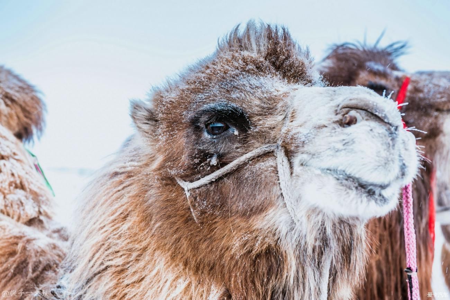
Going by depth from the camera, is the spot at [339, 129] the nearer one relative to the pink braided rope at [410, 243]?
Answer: yes
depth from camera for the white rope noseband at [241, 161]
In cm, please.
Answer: 78.1 cm
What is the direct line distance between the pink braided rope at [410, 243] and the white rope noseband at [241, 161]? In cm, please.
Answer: 35.8 cm
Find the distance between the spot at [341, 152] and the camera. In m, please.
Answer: 0.666 m
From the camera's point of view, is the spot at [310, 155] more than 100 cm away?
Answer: no
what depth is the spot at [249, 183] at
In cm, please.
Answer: 77.5 cm
